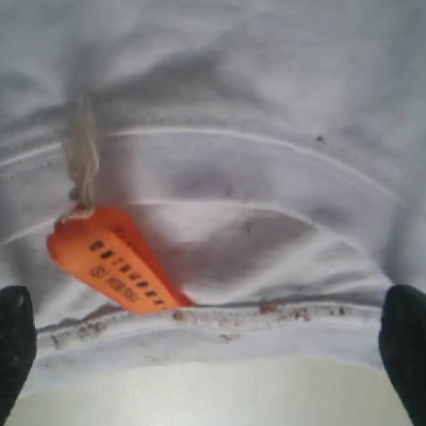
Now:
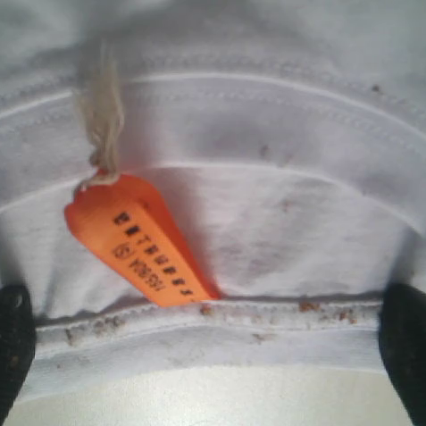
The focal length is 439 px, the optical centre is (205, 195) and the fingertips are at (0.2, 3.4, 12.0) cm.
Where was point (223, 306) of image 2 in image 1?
[193, 312]
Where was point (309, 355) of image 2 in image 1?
[270, 349]
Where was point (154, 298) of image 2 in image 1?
[129, 307]
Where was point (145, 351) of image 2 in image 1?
[125, 351]
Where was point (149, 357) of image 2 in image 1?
[129, 357]
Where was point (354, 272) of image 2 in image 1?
[305, 281]
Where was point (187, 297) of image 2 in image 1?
[160, 306]
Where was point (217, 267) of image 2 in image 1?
[187, 281]
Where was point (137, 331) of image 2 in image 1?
[117, 334]
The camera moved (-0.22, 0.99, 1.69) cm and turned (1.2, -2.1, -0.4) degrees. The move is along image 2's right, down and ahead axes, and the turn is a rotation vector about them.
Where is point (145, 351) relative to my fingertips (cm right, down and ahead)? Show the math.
Same point in image 1: (125, 351)
Lens distortion: small
With the camera's turn undone = (125, 351) rotated by (-1.2, 2.1, 0.4) degrees = (140, 360)
Shift in y = 360 - 351 = 9 px, too small to triangulate
Depth by eye ≈ 12.3 cm
Right of the camera = (x - centre x) * depth / focal length = (145 - 205) * 12.3 / 439 = -1.7 cm
Down from the camera = (y - centre y) * depth / focal length = (351 - 195) * 12.3 / 439 = 4.4 cm
From the fingertips = (right, down, depth) - fingertips = (-1.7, 4.4, 12.3) - (0.2, 3.4, 12.0) = (-1.9, 1.0, 0.3) cm
Between the fingers? maybe
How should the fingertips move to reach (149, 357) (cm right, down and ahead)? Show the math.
Same point in image 1: (129, 357)
Lens distortion: small
With the camera's turn undone = (129, 357) rotated by (-1.2, 2.1, 0.4) degrees = (144, 366)
Shift in y = 366 - 357 = 9 px, too small to triangulate
Depth by eye ≈ 12.4 cm
Right of the camera = (x - centre x) * depth / focal length = (149 - 205) * 12.4 / 439 = -1.6 cm
Down from the camera = (y - centre y) * depth / focal length = (357 - 195) * 12.4 / 439 = 4.6 cm
From the fingertips = (right, down, depth) - fingertips = (-1.6, 4.6, 12.4) - (0.2, 3.4, 12.0) = (-1.8, 1.2, 0.4) cm
Between the fingers? maybe
